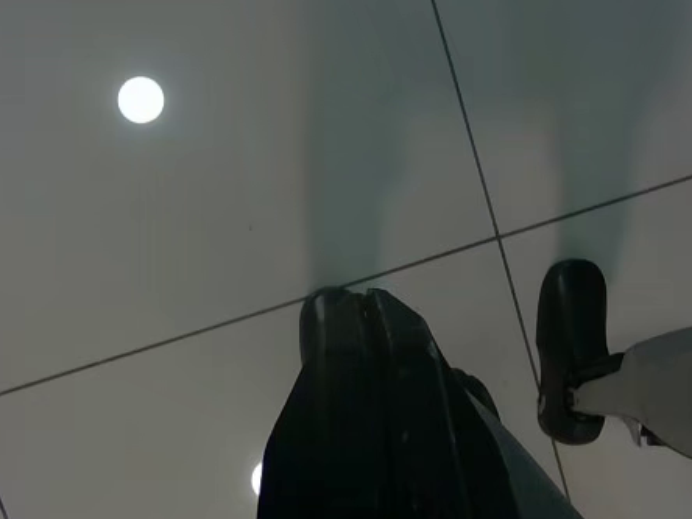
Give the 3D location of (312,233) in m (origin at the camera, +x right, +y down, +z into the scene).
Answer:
(-0.034, -0.027, 0.635)

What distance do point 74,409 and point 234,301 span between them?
0.196 meters

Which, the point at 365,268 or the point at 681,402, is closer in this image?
the point at 681,402

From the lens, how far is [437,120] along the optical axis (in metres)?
0.634

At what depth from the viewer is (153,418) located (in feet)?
2.071

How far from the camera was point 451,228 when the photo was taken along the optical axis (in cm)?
64.8

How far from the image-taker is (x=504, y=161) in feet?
2.118

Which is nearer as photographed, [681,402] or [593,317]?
[681,402]

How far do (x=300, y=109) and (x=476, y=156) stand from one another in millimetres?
185

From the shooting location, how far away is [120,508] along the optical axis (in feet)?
2.081

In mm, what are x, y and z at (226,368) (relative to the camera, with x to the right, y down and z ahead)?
(-122, 112, 635)

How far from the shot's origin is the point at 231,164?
2.028 ft

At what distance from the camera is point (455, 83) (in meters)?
0.635

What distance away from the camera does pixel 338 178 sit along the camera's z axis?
63.1 cm

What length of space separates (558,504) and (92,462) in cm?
64.4

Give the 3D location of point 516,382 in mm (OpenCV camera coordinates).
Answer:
(181, 131, 667)

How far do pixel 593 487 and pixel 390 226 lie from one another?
364 mm

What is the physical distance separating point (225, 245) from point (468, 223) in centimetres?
25.0

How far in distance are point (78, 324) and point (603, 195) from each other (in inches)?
22.07

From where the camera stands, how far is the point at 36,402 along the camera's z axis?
0.619 m
